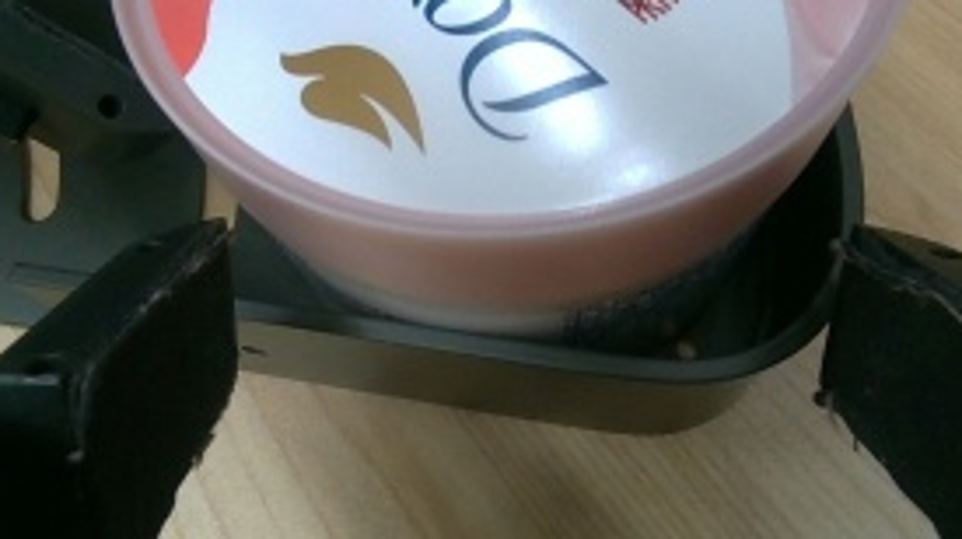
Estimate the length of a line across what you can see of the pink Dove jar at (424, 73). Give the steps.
Real size ≈ 7.9 cm
Edges: (141, 73), (862, 73)
Size in pixels = 862 − 141 = 721 px
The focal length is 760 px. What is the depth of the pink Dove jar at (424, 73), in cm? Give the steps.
Depth = focal length × real size ÷ size in pixels = 760 × 7.9 ÷ 721 = 8.3 cm
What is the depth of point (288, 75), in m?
0.09
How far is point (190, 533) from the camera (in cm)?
13.5
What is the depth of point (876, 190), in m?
0.15
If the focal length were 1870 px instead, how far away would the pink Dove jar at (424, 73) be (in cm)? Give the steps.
Depth = focal length × real size ÷ size in pixels = 1870 × 7.9 ÷ 721 = 20.5 cm
